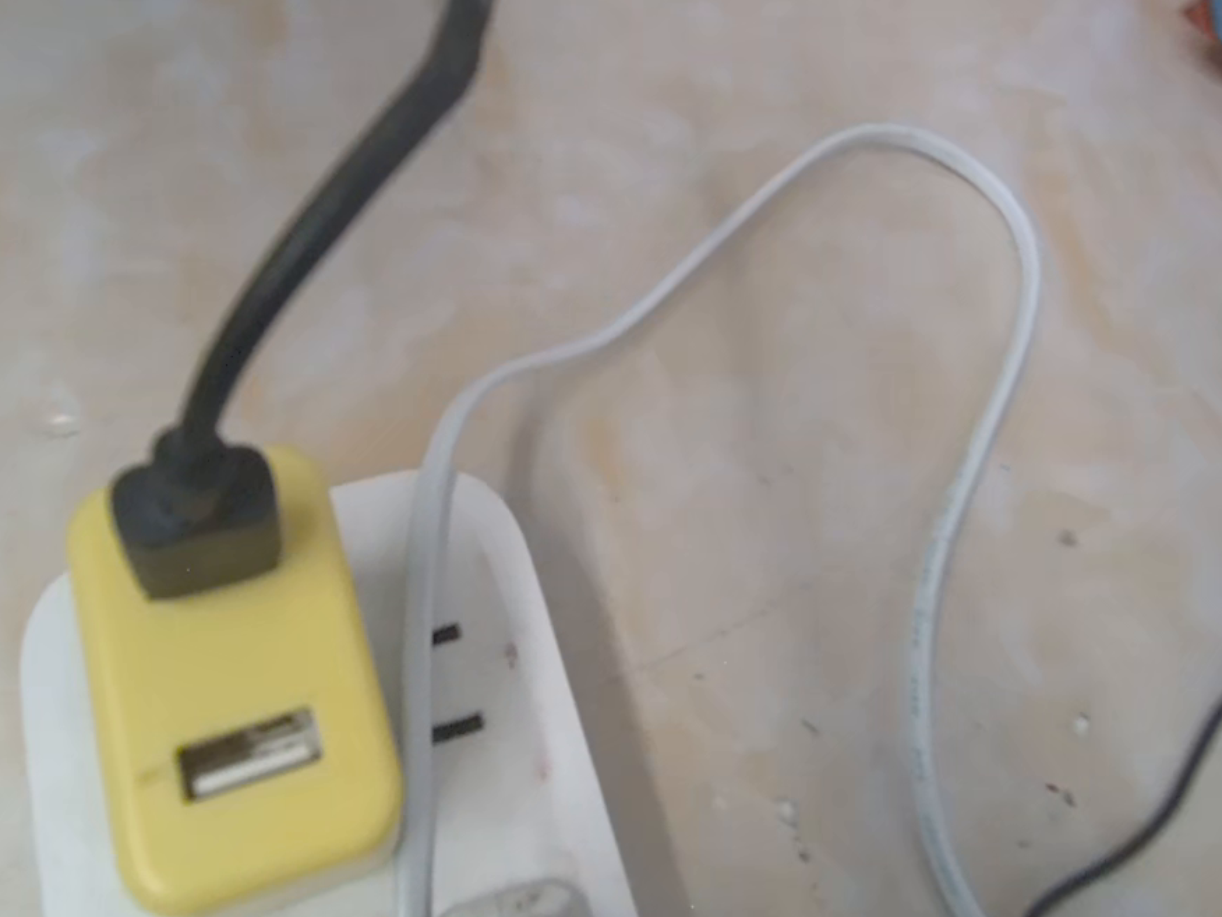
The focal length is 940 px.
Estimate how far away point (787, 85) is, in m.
0.23
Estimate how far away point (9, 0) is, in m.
0.20
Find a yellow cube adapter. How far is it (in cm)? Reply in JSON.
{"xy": [251, 776], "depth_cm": 9.6}
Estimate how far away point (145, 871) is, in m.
0.09
